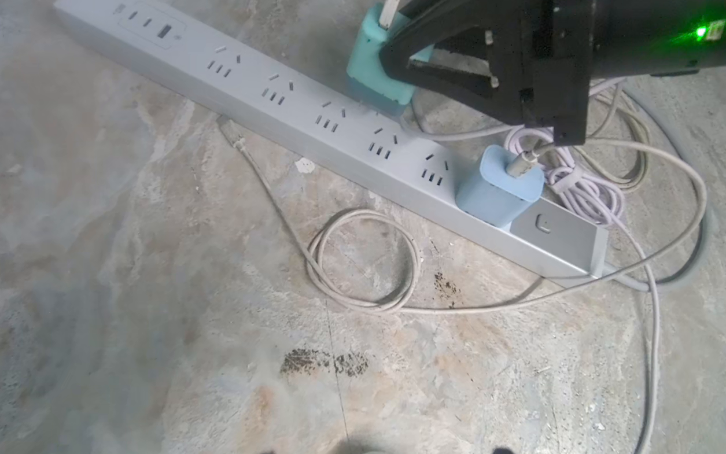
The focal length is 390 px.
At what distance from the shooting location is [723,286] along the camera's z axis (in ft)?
1.06

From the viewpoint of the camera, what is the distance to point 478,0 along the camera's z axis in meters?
0.17

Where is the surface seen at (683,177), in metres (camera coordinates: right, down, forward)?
(0.309, -0.044, 0.360)

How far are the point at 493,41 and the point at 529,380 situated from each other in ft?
0.71

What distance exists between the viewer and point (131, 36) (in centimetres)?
29.5

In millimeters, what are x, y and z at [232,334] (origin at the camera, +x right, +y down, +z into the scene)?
(-85, 67, 259)

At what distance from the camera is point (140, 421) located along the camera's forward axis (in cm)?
23.4

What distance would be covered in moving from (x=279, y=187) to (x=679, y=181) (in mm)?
370

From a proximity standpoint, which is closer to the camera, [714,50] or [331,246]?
[714,50]

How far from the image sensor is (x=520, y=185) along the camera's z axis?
0.24 metres

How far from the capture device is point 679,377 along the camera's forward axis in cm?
28.6

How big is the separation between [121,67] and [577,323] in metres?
0.40

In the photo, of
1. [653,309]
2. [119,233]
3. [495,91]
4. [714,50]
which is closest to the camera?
[714,50]

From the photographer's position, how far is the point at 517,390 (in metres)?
0.27

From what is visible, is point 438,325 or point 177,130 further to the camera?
point 177,130

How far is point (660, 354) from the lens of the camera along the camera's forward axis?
0.957 feet

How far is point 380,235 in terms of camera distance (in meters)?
0.30

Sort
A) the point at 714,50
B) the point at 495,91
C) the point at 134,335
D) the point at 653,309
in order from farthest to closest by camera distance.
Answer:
the point at 653,309, the point at 134,335, the point at 495,91, the point at 714,50

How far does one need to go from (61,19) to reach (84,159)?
0.10m

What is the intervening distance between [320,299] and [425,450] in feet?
0.38

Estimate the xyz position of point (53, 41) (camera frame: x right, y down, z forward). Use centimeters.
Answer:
(-23.4, -13.1, 31.5)

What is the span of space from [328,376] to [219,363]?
0.07 metres

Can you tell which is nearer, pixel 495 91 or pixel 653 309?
pixel 495 91
